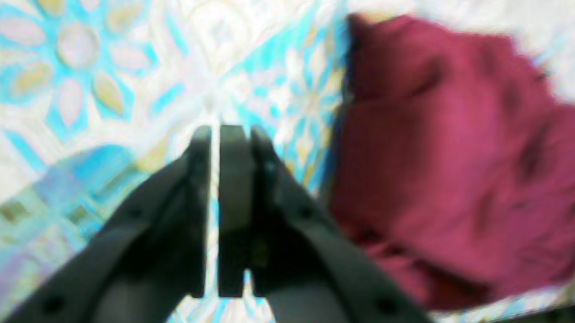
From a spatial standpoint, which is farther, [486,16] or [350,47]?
[486,16]

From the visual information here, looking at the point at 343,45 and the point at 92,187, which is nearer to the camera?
the point at 92,187

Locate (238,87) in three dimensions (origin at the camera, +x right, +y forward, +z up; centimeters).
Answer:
(-2.5, 19.7, 3.6)

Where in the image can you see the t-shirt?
(475, 158)

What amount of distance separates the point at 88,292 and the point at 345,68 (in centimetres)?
21.0

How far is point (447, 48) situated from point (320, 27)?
0.263 feet

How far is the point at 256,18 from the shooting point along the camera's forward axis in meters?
0.201

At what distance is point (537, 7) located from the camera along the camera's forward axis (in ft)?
1.310

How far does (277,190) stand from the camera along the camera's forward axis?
0.094m

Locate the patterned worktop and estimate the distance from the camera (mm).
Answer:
(61, 47), 143 mm

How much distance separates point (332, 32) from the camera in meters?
0.235

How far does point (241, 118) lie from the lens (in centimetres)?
20.0

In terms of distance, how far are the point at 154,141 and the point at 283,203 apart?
10.0 cm

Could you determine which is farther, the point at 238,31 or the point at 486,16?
the point at 486,16

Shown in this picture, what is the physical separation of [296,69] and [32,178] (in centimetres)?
14.0

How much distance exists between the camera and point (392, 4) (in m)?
0.268

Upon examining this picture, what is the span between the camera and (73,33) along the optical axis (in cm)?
14.6

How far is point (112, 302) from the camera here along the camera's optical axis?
0.209 ft

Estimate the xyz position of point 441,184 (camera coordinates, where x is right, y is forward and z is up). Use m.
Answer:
(0.087, 0.247, -0.013)
